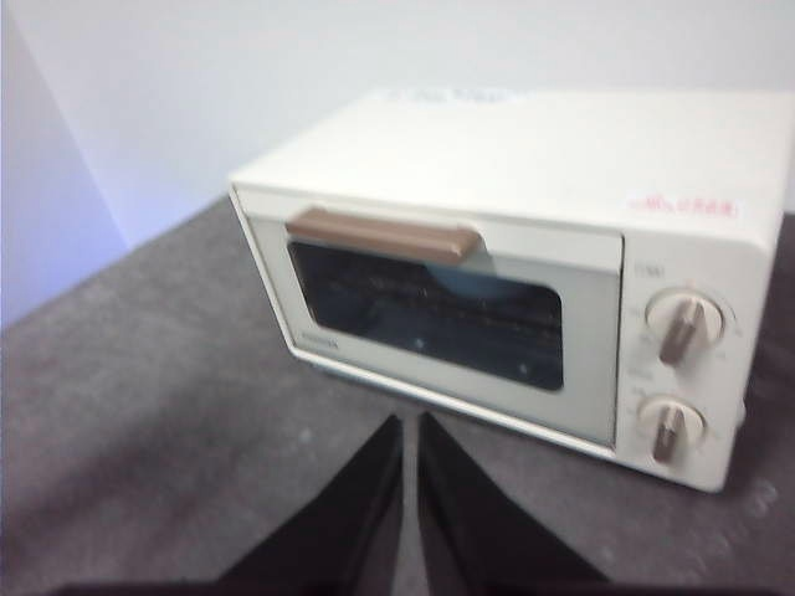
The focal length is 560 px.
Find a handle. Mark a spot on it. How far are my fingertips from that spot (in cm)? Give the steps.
Where the fingertips would meet: pixel (411, 430), depth ≈ 12.3 cm
Handle: pixel (399, 239), depth ≈ 33.6 cm
Forward = object depth - fingertip depth = 33.6 - 12.3 = 21.3 cm
Right of the fingertips ≈ -0.6 cm
Down from the fingertips ≈ -6.4 cm
Total distance = √(forward² + right² + down²) = √(21.3² + (-0.6)² + (-6.4)²) = 22.2 cm
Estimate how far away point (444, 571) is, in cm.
8.9
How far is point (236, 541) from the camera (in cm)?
40.4
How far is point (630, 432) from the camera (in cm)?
35.4
